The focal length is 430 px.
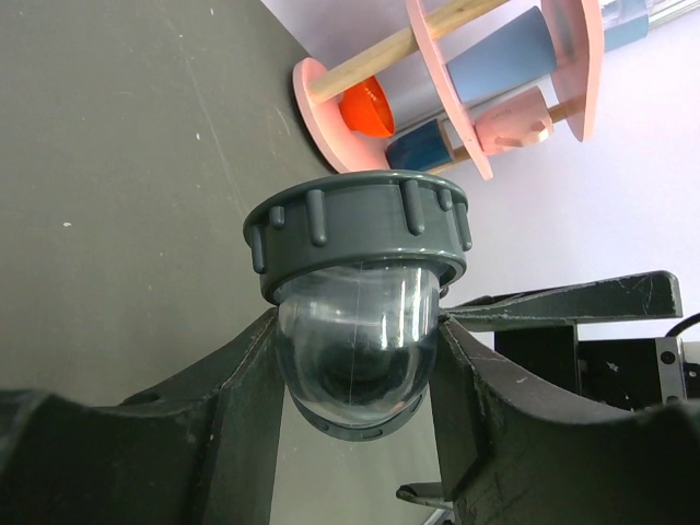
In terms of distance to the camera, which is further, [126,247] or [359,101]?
[359,101]

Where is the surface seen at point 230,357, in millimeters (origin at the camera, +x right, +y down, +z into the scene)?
(-29, 22, 99)

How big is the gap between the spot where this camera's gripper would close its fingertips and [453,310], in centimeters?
8.7

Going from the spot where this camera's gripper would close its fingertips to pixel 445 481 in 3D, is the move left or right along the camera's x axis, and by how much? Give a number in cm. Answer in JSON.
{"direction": "right", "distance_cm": 2.5}

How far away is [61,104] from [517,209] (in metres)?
0.78

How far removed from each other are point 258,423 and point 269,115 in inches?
17.97

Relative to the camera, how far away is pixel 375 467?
460 mm

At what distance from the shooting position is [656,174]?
2.455 ft

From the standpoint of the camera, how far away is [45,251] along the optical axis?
22.4 cm

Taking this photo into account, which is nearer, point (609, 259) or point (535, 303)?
point (535, 303)

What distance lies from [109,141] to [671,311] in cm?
33.6

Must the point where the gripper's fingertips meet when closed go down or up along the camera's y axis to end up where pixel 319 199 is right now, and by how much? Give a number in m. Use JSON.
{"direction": "up", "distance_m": 0.035}

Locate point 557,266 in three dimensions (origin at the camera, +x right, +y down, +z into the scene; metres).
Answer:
(0.379, 0.006, 0.800)

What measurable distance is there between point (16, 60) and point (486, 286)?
30.76 inches

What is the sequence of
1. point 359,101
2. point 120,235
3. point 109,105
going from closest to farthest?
1. point 120,235
2. point 109,105
3. point 359,101

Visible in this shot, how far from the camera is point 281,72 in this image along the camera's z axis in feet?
1.89

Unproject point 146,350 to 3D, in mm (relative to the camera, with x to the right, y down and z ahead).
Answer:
(-127, 53, 258)

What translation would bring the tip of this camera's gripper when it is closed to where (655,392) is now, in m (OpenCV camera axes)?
(0.145, 0.043, 0.056)

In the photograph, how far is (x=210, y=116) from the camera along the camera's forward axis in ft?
1.30

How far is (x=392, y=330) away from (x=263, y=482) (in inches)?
2.14

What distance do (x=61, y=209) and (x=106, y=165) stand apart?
50 mm

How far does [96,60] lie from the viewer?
295 mm

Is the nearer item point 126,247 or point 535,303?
point 535,303

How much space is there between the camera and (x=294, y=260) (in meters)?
0.11

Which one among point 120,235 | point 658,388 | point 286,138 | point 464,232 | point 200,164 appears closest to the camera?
point 464,232

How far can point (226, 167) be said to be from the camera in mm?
394

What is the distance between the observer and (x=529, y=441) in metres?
0.06
